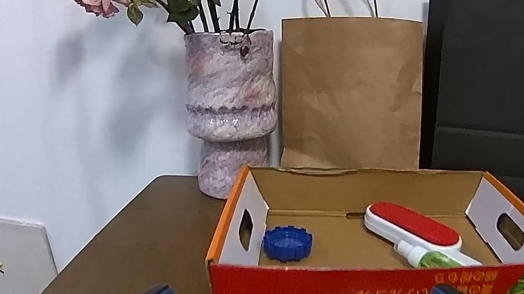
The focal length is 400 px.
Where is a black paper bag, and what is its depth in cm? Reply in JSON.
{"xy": [514, 85], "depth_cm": 47.1}
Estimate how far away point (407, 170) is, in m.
0.506
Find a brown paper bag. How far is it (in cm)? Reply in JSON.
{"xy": [351, 90], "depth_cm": 54.1}
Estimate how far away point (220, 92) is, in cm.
49.6
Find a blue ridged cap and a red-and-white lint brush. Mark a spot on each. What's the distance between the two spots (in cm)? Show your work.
Blue ridged cap: at (287, 243), depth ≈ 42.7 cm
Red-and-white lint brush: at (412, 233), depth ≈ 43.4 cm
Difference across the image ≈ 14.0 cm
Depth difference = 43.4 - 42.7 = 0.7 cm
Distance = sqrt(difference across the image^2 + depth difference^2) = sqrt(14.0^2 + 0.7^2) = 14.0 cm
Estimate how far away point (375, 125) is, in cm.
54.6
